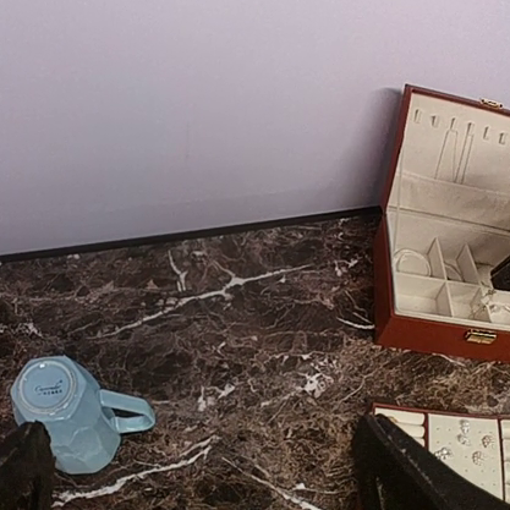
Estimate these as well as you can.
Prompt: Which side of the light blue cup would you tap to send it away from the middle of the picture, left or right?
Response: Right

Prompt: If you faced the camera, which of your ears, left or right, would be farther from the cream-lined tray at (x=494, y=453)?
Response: Right

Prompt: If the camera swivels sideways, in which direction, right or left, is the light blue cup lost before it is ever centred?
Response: Right

